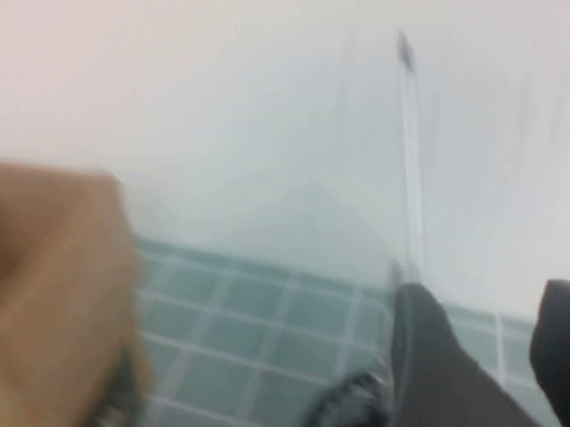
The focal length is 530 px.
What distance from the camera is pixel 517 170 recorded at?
0.408 m

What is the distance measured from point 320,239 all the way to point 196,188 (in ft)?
0.443

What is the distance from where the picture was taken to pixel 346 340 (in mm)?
489

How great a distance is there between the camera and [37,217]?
0.401 meters

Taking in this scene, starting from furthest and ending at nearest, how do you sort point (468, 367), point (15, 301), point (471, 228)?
point (471, 228) → point (15, 301) → point (468, 367)

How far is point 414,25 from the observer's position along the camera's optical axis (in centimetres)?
38.7

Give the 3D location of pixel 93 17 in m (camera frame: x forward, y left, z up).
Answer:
(0.480, 0.164, 0.180)

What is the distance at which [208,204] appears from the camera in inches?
21.40

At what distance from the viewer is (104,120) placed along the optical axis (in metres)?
0.534

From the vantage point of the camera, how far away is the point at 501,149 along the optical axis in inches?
15.93

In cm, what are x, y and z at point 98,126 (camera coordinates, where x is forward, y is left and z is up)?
(54.0, 18.0, 9.3)

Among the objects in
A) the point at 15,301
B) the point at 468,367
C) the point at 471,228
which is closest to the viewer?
the point at 468,367

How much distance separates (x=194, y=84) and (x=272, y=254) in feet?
0.606

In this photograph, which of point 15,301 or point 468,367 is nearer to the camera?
point 468,367

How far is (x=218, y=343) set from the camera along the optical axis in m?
0.493

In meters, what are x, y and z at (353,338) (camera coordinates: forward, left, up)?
(0.491, -0.069, -0.109)

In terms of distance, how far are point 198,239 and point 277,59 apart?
21.9cm

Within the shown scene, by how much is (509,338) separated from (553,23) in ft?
0.876

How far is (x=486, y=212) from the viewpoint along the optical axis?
1.429 ft

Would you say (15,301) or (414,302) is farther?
(15,301)

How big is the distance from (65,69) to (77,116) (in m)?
0.046

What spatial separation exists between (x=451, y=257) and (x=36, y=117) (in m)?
0.438

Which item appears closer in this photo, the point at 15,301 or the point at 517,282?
the point at 15,301
